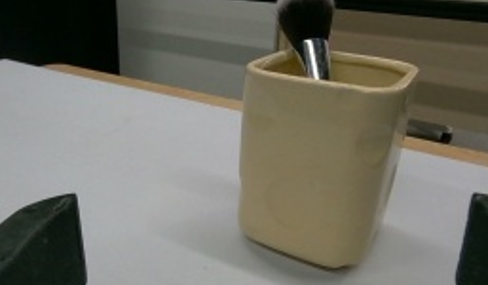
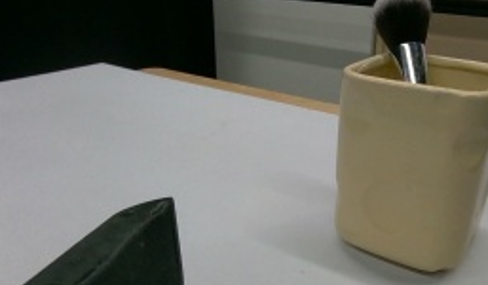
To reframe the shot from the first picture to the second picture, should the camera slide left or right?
Left
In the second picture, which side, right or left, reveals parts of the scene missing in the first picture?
Left
